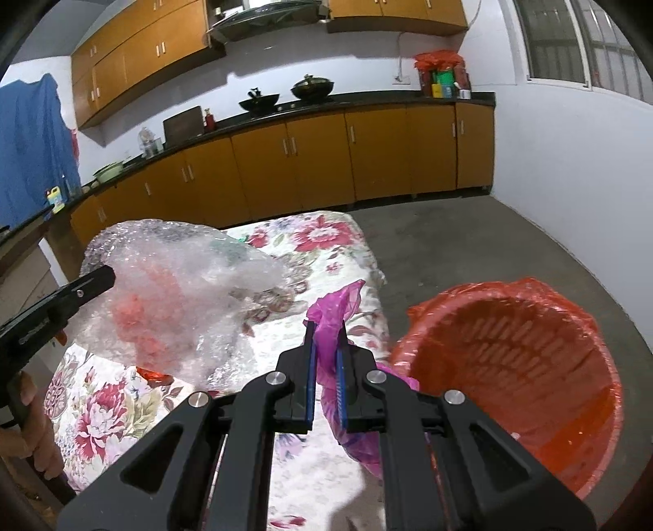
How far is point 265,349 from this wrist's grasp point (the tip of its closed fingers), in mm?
146

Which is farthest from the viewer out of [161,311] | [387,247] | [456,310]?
[387,247]

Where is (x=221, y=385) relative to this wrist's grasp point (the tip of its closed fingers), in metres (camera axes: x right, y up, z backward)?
(-0.105, -0.083, -0.085)

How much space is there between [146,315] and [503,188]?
2.116m

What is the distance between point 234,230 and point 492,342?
52.2cm

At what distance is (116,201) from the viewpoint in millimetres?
1474

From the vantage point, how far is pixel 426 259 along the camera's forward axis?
116.5 cm

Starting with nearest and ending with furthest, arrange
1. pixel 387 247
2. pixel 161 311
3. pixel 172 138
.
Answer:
pixel 161 311 → pixel 387 247 → pixel 172 138

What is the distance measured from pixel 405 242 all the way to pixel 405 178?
0.577 meters

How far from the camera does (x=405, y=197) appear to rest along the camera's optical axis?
1.757m

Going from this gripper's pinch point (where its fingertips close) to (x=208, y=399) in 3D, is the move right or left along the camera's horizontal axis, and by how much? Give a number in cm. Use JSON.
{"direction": "left", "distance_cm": 3.8}

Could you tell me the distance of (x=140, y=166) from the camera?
141.5cm

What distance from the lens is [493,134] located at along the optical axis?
4.620 feet

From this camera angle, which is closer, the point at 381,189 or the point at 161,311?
the point at 161,311

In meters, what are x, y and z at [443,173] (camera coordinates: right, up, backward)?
(0.852, 0.664, -1.606)

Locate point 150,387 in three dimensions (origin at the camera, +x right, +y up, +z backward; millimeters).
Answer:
(-203, -140, -212)

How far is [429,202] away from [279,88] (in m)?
1.516

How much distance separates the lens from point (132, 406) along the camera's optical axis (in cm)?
18.6

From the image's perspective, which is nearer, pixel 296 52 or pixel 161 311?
pixel 161 311

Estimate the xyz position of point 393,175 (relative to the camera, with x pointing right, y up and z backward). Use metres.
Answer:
(0.461, 0.617, -1.616)

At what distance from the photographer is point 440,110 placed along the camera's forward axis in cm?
134.1

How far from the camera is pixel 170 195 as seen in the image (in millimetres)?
1573

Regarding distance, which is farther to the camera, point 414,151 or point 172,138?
point 172,138

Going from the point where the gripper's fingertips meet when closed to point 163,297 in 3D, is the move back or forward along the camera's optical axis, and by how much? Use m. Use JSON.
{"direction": "forward", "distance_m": 0.055}

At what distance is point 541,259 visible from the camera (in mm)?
974

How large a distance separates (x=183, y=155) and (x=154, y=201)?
45.7 centimetres

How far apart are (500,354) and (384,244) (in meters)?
1.087
